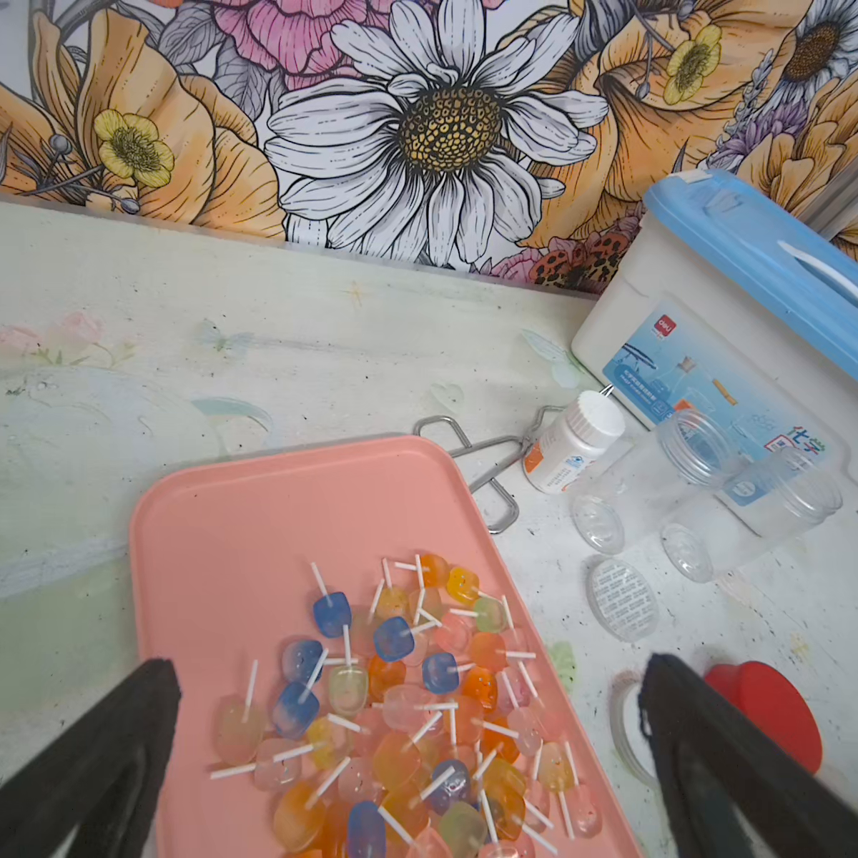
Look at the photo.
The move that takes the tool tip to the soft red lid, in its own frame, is 234 mm right, 218 mm down and 152 mm forward.
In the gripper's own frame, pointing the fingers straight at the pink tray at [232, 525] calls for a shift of 112 mm left and 102 mm down.
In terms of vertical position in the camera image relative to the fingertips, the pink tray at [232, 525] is further up.
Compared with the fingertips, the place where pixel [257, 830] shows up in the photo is lower.
